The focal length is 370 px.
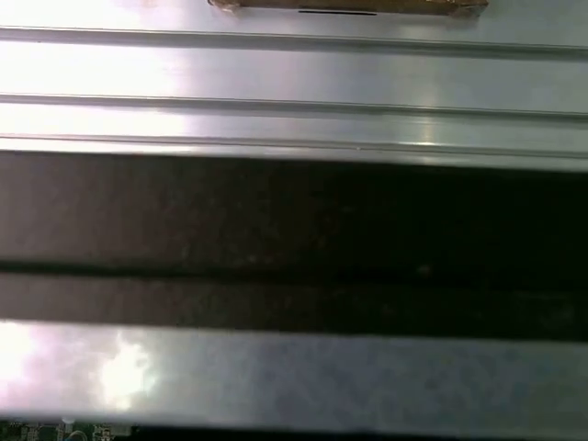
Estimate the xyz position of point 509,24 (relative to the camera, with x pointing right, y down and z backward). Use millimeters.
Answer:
(127, -117, -211)

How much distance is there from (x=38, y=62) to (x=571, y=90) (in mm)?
311

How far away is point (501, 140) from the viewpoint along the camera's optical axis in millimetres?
211

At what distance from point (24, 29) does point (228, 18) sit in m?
0.12

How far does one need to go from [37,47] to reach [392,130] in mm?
211

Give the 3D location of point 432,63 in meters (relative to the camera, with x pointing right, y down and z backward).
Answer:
(0.081, -0.093, -0.210)

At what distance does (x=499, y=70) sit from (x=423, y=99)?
0.160ft

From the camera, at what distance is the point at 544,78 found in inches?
8.32

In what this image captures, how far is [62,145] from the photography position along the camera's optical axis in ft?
0.68

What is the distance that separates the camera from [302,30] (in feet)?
0.68

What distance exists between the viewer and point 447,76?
21.0cm

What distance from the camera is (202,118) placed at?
21.0 cm

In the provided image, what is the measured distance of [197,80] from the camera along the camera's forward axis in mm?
209

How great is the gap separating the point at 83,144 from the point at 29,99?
41mm

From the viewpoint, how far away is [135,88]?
20.8 cm

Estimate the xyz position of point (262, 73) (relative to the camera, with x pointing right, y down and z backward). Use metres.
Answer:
(-0.017, -0.087, -0.209)

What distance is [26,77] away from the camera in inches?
8.18

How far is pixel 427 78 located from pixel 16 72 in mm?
238
